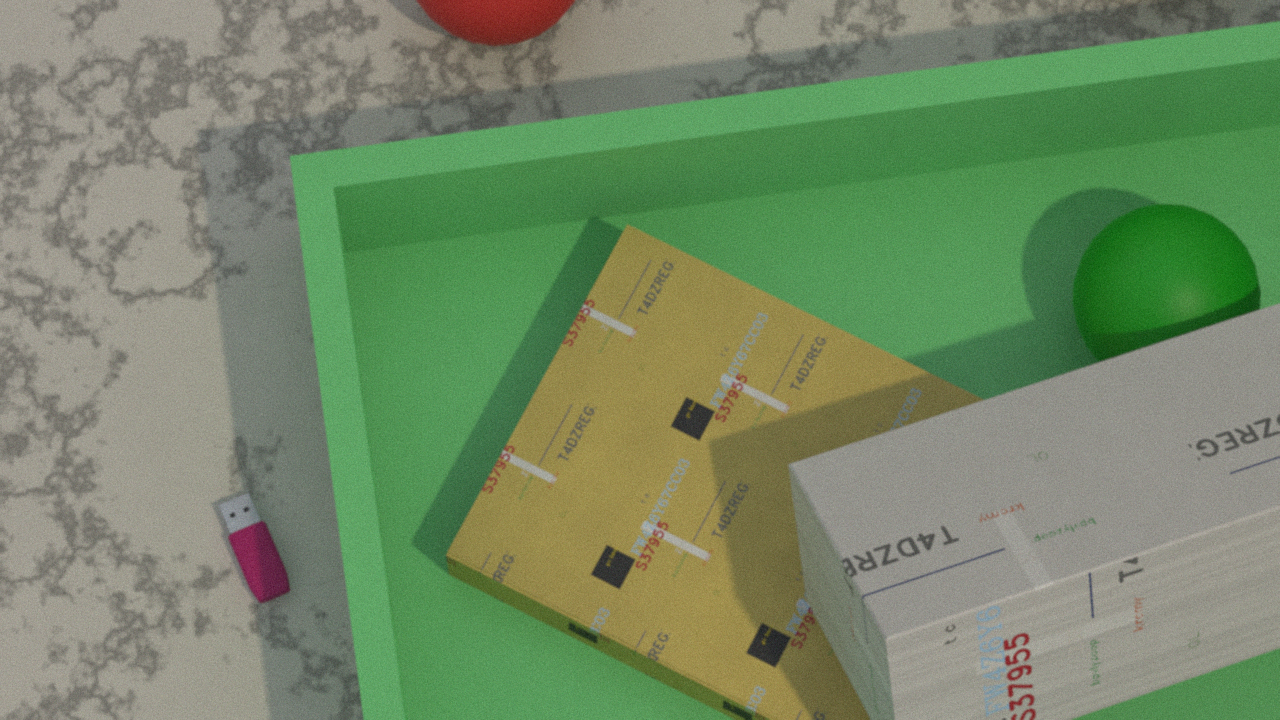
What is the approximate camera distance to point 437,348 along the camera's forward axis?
5.337 feet

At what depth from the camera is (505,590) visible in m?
1.58

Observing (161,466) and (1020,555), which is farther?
(161,466)

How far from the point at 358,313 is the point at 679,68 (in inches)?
5.98

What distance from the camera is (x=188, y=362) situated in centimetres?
162.8

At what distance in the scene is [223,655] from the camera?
159.5cm

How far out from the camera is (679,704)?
62.50 inches

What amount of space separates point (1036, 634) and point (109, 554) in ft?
1.13

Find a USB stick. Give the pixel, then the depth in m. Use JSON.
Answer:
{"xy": [255, 549], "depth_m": 1.599}

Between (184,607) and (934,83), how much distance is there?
1.068ft

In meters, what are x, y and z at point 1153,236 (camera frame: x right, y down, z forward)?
(0.180, -0.043, 1.574)

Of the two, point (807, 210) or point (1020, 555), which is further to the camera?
point (807, 210)

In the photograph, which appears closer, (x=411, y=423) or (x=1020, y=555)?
(x=1020, y=555)

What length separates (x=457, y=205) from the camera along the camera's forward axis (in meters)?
1.61

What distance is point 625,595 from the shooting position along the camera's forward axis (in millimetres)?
1570

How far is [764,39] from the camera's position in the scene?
5.467 feet

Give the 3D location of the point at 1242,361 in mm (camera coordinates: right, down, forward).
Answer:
(206, 1, 1535)

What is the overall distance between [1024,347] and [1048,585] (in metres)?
0.18
